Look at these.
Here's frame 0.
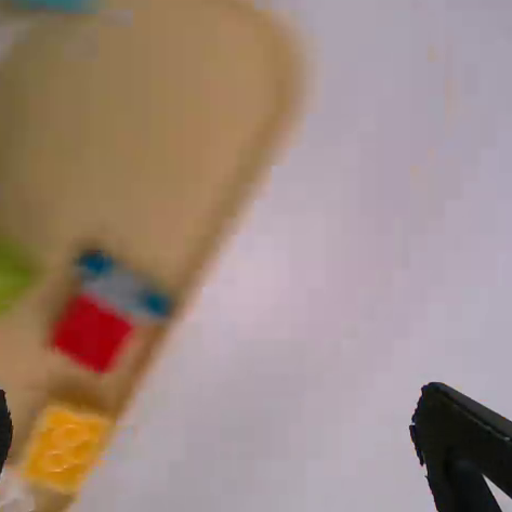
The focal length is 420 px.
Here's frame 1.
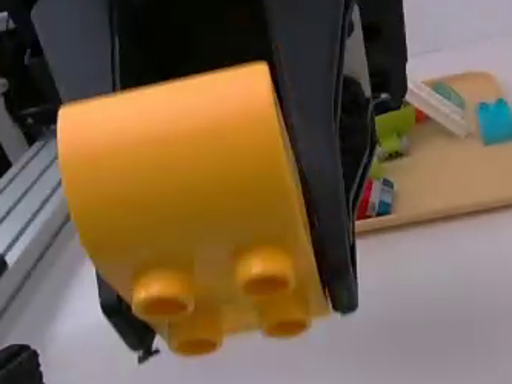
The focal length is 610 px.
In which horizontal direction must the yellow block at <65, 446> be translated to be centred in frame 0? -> right
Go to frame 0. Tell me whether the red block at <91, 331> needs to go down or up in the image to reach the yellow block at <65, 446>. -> down
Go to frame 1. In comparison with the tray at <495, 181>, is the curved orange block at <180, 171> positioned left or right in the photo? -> left
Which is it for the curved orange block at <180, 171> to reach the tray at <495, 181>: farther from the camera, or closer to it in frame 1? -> farther
